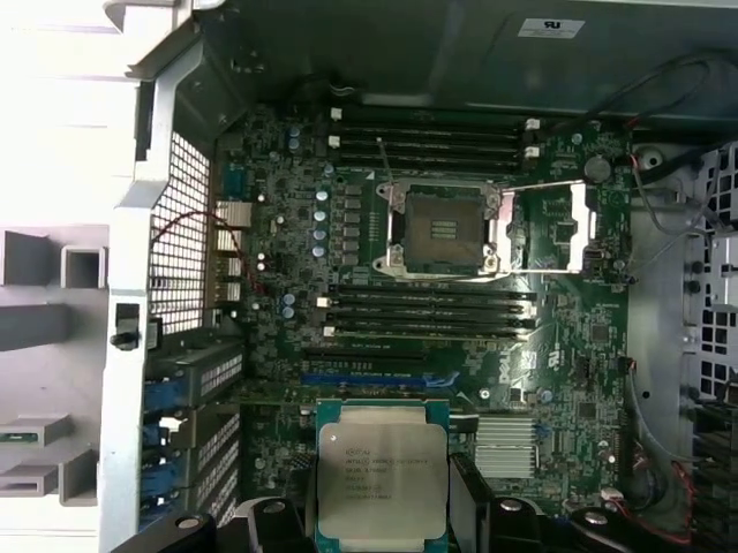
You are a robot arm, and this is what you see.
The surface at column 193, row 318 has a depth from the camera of 28.7 centimetres.
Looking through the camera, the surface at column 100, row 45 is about 35.9 centimetres away.
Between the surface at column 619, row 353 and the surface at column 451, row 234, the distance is 15.6 centimetres.
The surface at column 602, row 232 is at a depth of 34.5 centimetres.
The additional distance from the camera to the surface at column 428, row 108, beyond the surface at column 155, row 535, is 25.2 centimetres.
